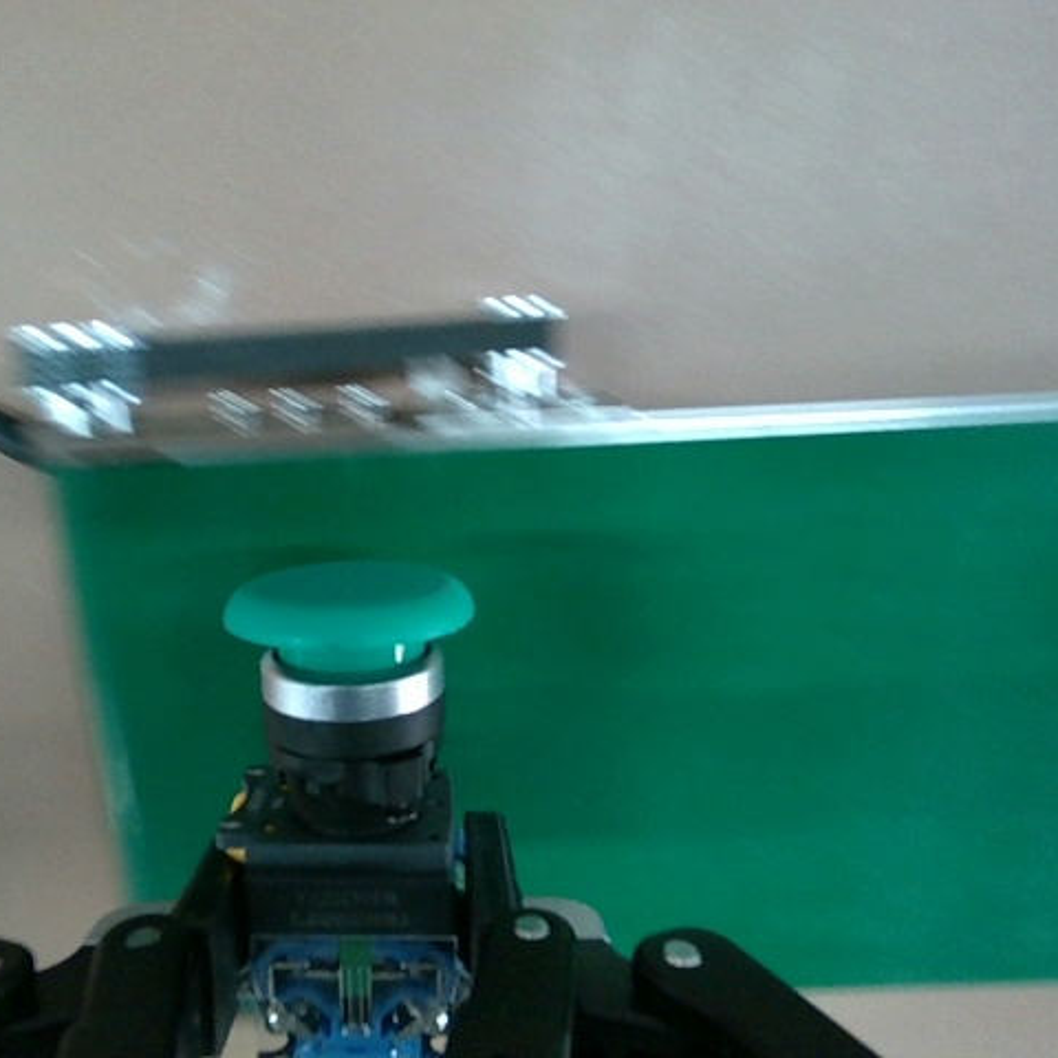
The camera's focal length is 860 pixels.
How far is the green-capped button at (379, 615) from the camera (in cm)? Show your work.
True size ≈ 4.2 cm
Endpoints: (225, 627), (472, 609)
Apparent size = √((472 − 225)² + (627 − 609)²) = 248 px
Depth = focal length × true size / apparent size = 860 × 4.2 / 248 = 14.6 cm
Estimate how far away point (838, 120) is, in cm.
22.9
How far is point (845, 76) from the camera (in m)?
0.23
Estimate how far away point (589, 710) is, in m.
0.20
